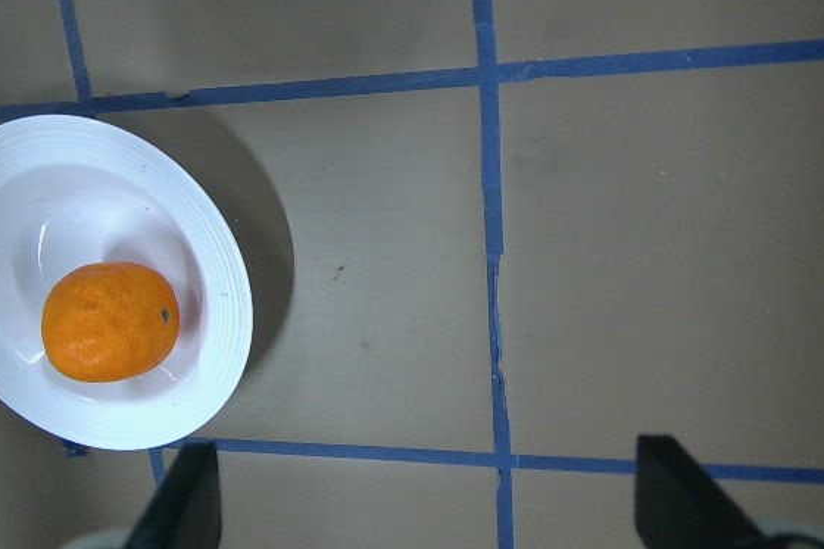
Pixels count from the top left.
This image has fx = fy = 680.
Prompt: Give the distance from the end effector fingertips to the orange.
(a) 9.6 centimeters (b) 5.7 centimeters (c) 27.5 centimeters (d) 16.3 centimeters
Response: c

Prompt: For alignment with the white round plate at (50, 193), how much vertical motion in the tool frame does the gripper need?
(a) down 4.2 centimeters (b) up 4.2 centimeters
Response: b

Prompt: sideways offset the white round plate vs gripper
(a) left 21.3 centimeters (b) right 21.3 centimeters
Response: a

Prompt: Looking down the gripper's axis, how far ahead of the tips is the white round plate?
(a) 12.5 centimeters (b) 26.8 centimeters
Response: b

